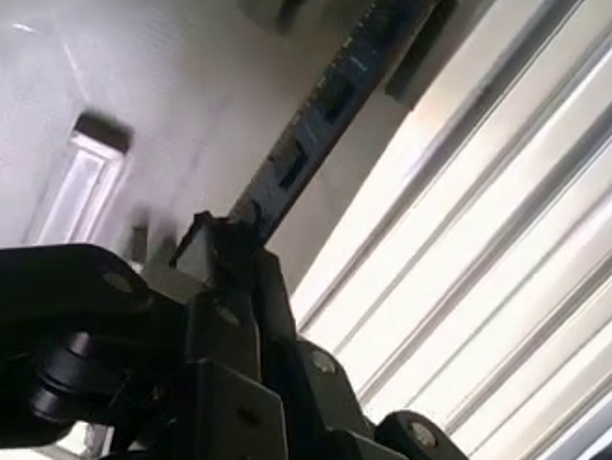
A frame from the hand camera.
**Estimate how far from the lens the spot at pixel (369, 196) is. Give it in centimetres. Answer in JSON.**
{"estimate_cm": 25.3}

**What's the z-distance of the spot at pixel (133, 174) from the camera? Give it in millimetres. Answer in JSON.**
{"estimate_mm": 228}

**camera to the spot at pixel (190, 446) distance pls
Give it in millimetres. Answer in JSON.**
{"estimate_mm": 81}

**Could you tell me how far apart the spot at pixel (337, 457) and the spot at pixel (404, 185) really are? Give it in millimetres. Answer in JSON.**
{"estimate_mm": 167}

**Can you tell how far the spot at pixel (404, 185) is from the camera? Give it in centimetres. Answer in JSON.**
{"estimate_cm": 25.3}

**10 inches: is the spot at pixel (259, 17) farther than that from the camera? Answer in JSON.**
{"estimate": false}

